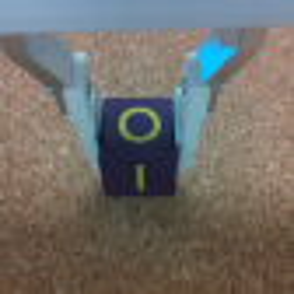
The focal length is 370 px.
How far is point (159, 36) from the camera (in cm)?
27.6
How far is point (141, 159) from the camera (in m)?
0.179
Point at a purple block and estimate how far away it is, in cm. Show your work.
Position in the image: (127, 166)
Edges: (138, 99), (138, 194)
Apparent size = 194 - 99 = 95 px
True size ≈ 5.0 cm
Depth = focal length × true size / apparent size = 370 × 5.0 / 95 = 19.5 cm
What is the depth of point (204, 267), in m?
0.186
